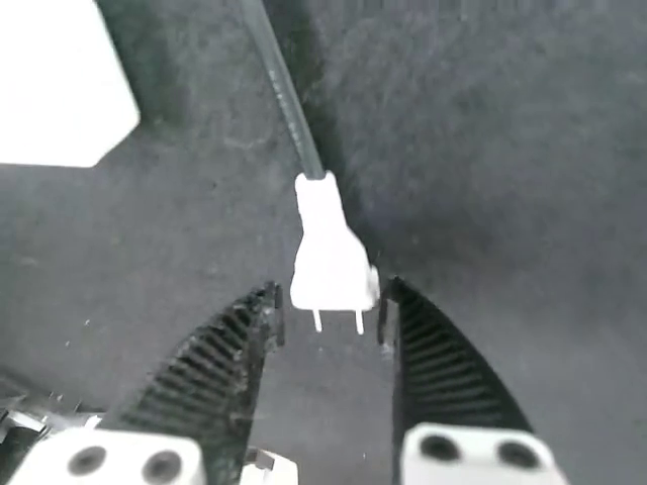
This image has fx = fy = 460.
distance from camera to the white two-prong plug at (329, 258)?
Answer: 4.5 inches
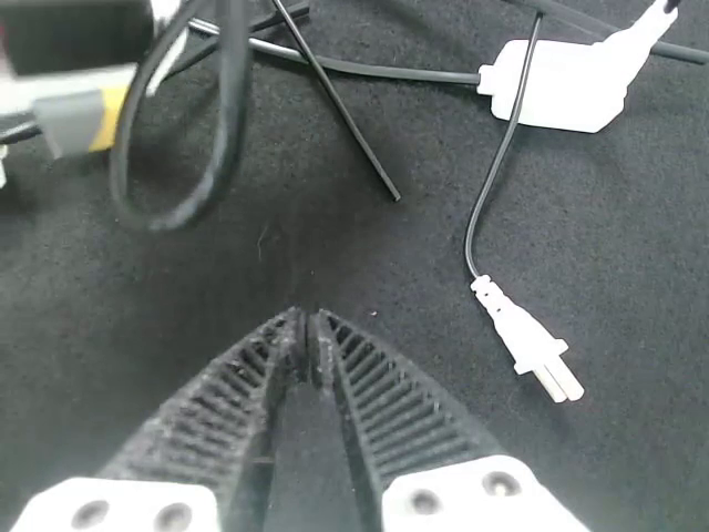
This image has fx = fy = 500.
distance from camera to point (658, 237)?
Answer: 8.3 inches
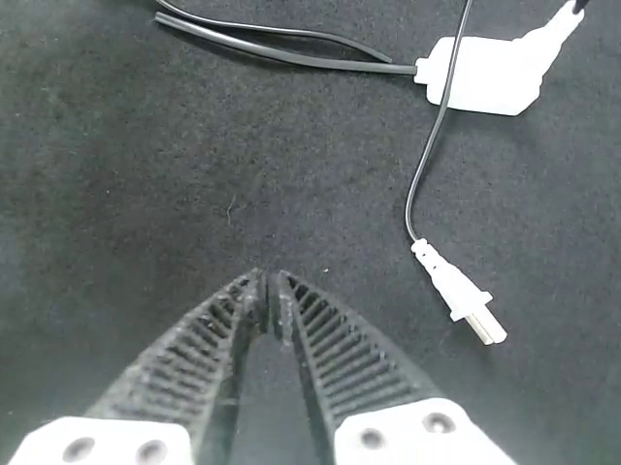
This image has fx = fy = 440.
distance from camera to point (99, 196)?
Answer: 7.7 inches
